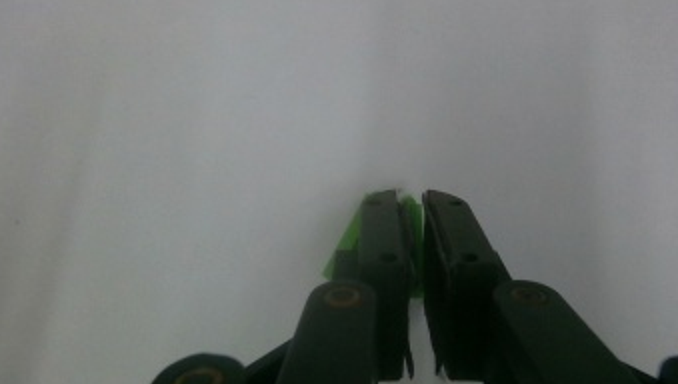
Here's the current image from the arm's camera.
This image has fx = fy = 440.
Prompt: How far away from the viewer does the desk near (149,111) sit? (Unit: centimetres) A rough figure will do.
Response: That's 12 centimetres.

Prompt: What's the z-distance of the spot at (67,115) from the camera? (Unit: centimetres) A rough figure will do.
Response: Its depth is about 12 centimetres.

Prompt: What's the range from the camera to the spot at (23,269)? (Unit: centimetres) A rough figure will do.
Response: 11 centimetres or so.

